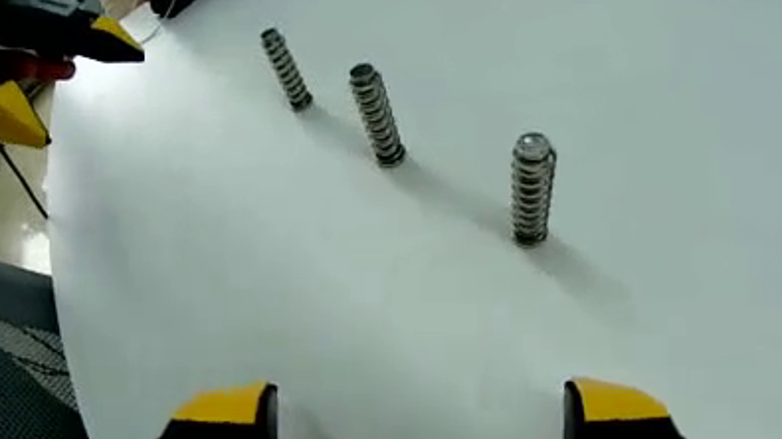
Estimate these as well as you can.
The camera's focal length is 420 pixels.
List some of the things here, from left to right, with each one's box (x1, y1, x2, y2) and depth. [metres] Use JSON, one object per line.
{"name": "metal spring", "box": [261, 28, 313, 113], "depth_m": 0.224}
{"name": "metal spring", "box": [350, 63, 406, 168], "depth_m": 0.176}
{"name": "metal spring", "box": [511, 132, 556, 247], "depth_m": 0.135}

